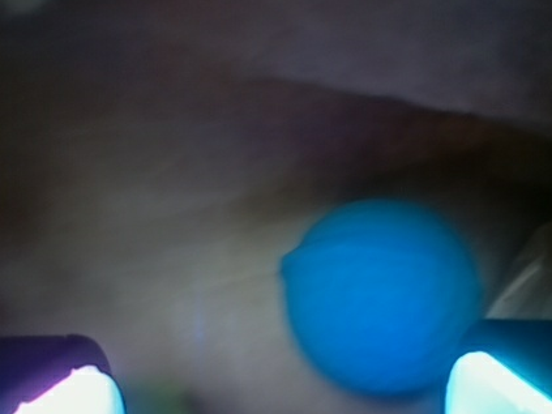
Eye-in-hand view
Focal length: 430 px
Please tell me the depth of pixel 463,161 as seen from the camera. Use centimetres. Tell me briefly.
From the lens, pixel 463,161 is about 10.7 cm away.
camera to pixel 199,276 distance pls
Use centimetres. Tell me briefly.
Seen from the camera, pixel 199,276 lies at a depth of 11.1 cm.
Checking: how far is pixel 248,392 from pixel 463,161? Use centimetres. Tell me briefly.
The actual distance between pixel 248,392 and pixel 463,161 is close to 7.8 cm.
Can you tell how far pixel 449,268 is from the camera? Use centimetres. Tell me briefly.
Pixel 449,268 is at a depth of 7.9 cm.
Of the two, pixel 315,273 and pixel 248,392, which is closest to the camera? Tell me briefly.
For pixel 315,273 versus pixel 248,392, closer to the camera is pixel 315,273.
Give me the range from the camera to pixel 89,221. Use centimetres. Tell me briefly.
In camera coordinates, pixel 89,221 has a depth of 10.5 cm.
